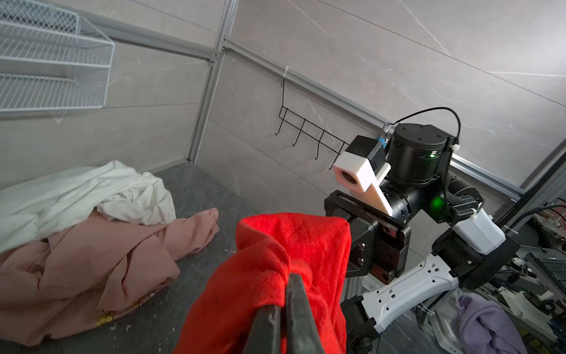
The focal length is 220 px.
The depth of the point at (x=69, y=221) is 0.451 meters.
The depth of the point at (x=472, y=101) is 0.574 meters.
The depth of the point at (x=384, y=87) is 0.642 meters.
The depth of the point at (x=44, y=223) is 0.439 meters.
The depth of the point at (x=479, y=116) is 0.577 meters.
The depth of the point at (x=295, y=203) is 0.874 meters.
